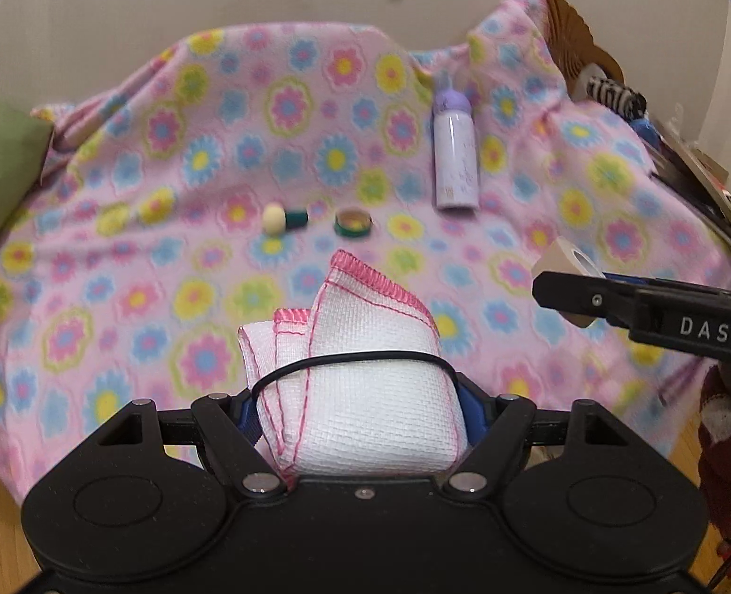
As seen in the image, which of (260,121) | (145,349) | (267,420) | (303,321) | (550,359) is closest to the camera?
(267,420)

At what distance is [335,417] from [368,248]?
0.353 meters

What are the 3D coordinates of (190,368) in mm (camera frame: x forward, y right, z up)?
(277, -154, -63)

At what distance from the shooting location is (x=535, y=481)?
5.5 cm

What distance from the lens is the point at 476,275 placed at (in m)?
0.405

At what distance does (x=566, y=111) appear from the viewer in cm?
42.1

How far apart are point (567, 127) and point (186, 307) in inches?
21.11

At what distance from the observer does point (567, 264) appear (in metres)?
0.155

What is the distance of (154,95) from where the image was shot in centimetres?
34.1

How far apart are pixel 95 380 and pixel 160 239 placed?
20.6 centimetres

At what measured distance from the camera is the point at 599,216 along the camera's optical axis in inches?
13.88

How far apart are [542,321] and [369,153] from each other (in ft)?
1.045

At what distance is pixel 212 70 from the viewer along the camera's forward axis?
0.357 m

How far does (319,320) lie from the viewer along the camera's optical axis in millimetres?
108

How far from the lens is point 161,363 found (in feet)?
0.901

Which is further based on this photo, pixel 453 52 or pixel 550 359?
pixel 453 52

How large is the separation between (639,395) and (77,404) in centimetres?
55.6

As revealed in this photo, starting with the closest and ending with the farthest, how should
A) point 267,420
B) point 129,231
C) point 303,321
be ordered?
1. point 267,420
2. point 303,321
3. point 129,231

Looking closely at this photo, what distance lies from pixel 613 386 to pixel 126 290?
527 mm

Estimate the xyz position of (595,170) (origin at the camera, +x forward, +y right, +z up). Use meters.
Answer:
(0.351, 0.289, 0.159)

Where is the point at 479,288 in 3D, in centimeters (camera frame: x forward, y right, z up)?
(38.8, 13.1, 1.0)

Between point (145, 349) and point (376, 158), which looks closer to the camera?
point (145, 349)

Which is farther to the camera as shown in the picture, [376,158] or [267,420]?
[376,158]
